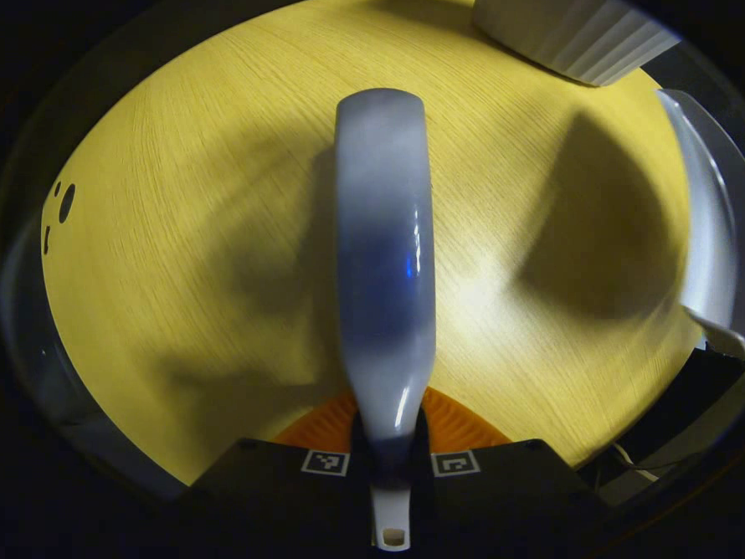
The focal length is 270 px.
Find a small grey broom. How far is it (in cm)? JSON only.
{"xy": [384, 250], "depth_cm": 8.7}
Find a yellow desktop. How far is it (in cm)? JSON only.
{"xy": [192, 233], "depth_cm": 13.6}
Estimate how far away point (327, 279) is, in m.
0.142
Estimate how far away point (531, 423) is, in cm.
14.9
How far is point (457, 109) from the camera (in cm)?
14.7
